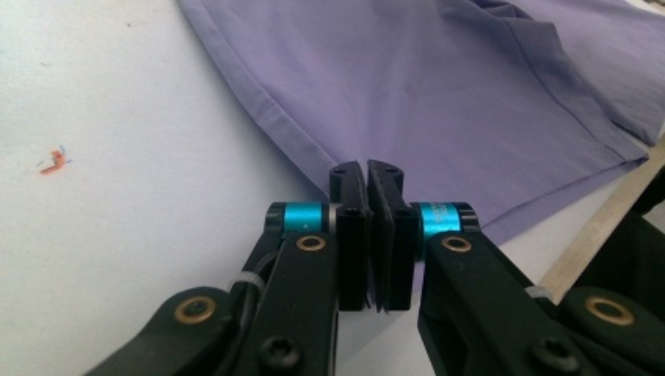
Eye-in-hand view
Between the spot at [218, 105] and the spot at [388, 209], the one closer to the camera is the spot at [388, 209].
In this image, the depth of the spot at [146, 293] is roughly 4 inches.
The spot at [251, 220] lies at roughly 5 inches from the camera.
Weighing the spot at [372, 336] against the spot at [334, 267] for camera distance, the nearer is the spot at [334, 267].
